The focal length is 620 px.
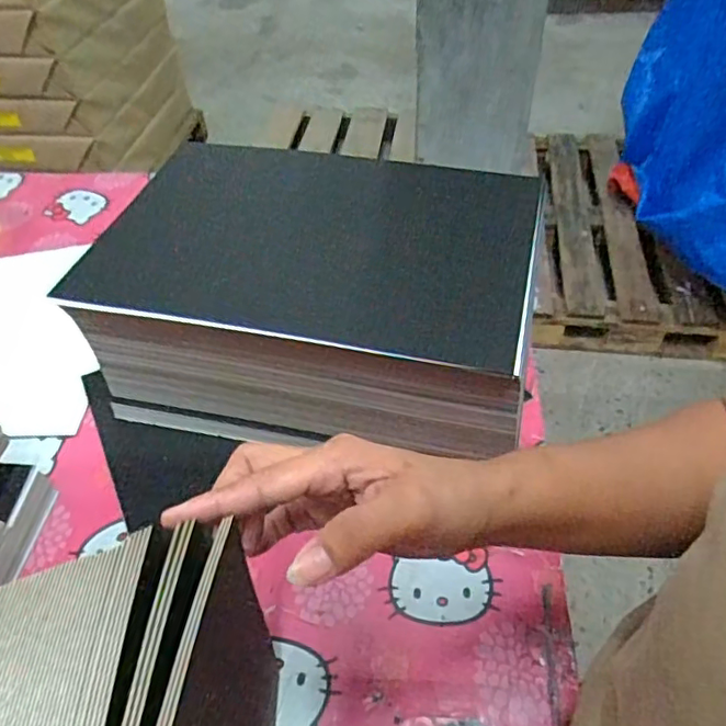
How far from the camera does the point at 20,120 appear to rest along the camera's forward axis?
6.209 feet

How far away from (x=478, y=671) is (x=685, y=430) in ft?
0.751

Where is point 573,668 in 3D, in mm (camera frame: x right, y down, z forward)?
(150, 218, 441)

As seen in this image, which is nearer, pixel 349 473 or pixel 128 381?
pixel 349 473

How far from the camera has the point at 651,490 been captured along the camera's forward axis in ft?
1.041

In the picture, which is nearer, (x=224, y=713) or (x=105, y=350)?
(x=224, y=713)

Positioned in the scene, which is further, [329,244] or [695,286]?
[695,286]

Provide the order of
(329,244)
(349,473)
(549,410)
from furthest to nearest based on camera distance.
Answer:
1. (549,410)
2. (329,244)
3. (349,473)

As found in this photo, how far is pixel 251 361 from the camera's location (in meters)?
0.514

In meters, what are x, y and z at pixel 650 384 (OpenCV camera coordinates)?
(0.756, 0.056, 1.625)

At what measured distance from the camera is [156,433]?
0.592 metres

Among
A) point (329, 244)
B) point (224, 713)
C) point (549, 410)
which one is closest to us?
point (224, 713)

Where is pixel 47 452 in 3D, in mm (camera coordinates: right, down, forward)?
(-296, 84, 580)

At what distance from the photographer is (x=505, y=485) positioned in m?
0.286

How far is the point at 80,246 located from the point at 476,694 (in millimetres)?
675

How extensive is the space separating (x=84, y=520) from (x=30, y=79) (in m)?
1.707

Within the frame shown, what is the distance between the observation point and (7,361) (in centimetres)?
74.1

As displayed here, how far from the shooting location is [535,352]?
1697mm

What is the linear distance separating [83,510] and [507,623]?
36.7 cm

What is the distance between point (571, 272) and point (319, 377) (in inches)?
56.43

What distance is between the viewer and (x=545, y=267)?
1.777 m

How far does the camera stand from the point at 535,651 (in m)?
0.450

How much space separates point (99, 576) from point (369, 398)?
0.959 feet
